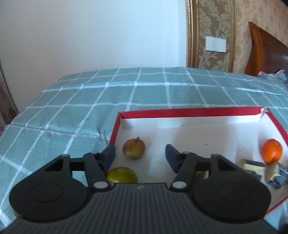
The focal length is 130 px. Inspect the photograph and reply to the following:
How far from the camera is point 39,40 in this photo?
52.4cm

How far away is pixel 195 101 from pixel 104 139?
0.720 ft

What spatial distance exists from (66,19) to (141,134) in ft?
2.418

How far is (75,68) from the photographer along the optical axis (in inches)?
26.86

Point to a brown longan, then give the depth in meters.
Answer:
[133, 148], 0.170 meters

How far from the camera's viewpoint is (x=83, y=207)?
0.042 m

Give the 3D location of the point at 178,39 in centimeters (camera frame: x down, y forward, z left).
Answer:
(-44.0, 68.2, -22.1)

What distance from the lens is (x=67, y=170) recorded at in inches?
2.79

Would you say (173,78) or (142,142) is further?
(173,78)

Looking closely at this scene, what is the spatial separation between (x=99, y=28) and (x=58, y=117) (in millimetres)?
556

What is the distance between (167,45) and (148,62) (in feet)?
0.510

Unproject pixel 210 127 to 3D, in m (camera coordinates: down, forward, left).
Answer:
(0.024, 0.216, -0.126)

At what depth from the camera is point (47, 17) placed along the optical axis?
0.464 metres

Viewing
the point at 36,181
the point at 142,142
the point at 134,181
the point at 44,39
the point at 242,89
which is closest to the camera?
the point at 36,181

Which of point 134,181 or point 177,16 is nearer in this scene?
point 134,181

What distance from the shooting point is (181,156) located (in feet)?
0.327

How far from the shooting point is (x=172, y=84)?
0.377 metres

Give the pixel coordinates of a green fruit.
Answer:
(122,175)

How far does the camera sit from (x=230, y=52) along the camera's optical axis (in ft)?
2.242
